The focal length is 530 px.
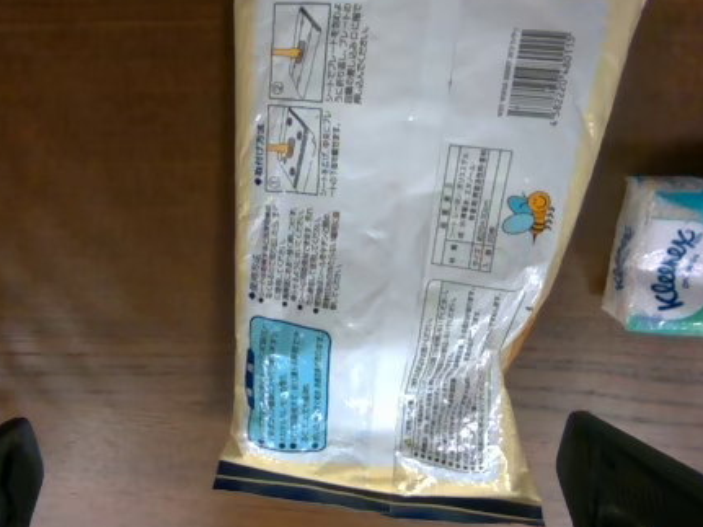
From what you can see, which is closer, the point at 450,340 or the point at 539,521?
the point at 450,340

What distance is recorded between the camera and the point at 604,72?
163 mm

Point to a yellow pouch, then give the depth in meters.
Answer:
[415,243], 0.185 meters

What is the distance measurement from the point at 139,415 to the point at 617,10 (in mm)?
254

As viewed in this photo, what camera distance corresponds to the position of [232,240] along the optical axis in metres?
0.221

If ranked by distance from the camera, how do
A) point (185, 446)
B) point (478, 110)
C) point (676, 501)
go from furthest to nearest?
point (185, 446), point (478, 110), point (676, 501)

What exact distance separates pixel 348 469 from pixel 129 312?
12.0 cm

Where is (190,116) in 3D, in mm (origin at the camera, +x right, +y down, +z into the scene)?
(-64, -58, 204)

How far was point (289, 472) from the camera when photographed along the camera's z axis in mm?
224

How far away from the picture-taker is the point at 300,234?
0.631ft

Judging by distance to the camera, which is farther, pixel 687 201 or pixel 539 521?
pixel 539 521

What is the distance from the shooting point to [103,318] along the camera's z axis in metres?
0.238

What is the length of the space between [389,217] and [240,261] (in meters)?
0.060

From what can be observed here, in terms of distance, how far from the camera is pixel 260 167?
0.188 metres

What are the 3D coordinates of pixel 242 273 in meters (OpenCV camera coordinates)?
(-0.042, 0.004, 0.202)

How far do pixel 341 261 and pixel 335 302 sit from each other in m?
0.015

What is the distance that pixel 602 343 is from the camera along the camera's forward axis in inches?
8.94

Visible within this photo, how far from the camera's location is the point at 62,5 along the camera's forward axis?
0.192 meters
